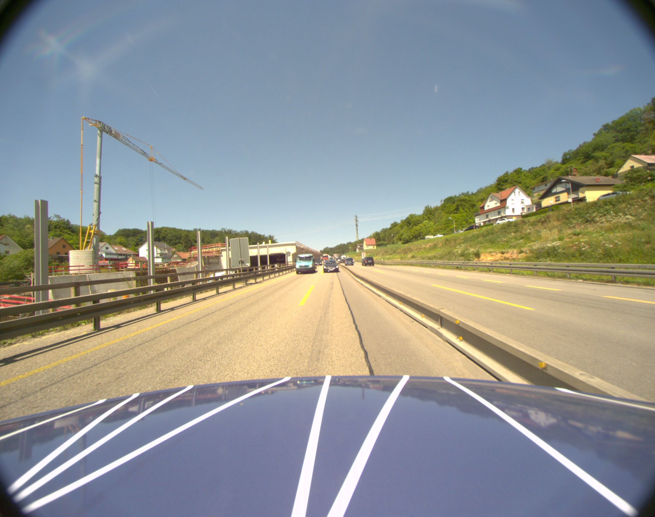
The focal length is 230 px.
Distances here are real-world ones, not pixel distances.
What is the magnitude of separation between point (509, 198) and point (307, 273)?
242ft

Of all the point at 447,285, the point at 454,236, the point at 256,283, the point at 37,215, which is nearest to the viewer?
the point at 37,215

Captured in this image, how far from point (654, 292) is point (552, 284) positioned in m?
3.31

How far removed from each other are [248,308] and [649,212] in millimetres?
39215

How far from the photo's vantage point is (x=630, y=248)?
13447 millimetres

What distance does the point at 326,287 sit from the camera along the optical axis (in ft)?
44.1

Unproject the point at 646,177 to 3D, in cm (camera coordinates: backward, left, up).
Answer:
(-4368, -6032, 1586)

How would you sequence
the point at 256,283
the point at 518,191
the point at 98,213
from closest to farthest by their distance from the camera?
1. the point at 256,283
2. the point at 98,213
3. the point at 518,191

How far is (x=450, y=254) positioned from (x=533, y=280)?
19.8 m

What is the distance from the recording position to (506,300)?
832cm

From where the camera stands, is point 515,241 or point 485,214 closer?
point 515,241

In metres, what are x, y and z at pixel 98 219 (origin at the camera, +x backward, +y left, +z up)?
(-41.78, 41.79, 7.54)

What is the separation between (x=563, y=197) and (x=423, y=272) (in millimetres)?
58611

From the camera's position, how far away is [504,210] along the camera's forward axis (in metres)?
70.6

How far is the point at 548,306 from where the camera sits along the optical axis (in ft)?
23.4

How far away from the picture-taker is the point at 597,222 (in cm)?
2694

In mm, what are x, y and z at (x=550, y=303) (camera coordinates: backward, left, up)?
(-7460, -7188, -1386)

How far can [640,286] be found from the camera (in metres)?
9.69

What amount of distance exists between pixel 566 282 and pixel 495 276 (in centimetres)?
448

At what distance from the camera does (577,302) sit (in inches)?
298

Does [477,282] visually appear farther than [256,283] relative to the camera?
No

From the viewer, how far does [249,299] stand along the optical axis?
10.3 m

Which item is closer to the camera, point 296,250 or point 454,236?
point 296,250
